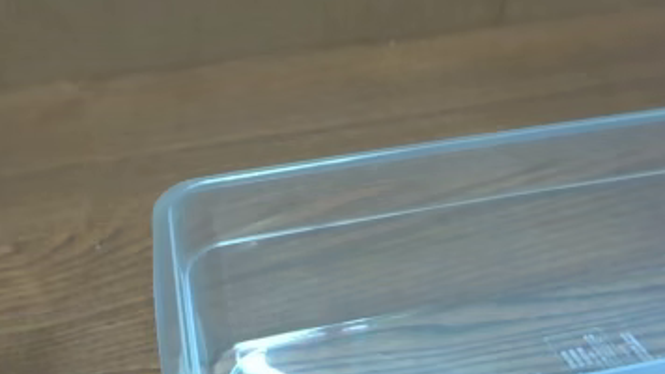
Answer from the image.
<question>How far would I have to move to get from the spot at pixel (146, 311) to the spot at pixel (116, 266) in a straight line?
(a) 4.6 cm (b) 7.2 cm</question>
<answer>a</answer>
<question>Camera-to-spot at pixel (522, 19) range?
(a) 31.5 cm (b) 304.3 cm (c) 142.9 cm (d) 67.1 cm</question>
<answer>d</answer>
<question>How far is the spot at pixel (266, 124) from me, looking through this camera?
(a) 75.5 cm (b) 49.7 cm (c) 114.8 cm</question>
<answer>b</answer>
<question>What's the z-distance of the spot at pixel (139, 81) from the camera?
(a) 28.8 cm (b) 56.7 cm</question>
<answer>b</answer>
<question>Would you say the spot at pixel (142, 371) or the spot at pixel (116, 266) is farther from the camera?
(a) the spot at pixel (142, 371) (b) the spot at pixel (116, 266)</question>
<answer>b</answer>
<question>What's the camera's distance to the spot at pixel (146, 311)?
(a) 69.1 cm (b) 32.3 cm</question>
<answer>b</answer>
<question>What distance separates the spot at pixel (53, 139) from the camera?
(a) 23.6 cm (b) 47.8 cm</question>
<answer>b</answer>
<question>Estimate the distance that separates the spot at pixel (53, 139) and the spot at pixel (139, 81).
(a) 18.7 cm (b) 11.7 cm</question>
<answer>b</answer>
